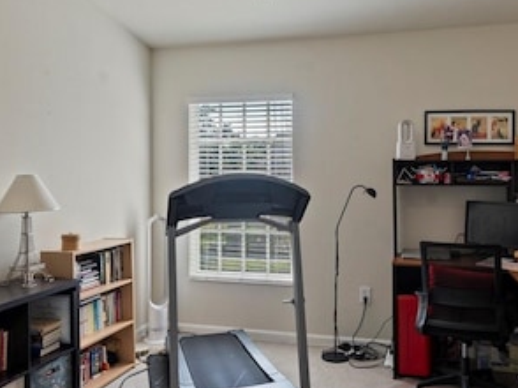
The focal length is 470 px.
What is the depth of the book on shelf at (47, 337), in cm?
272.3
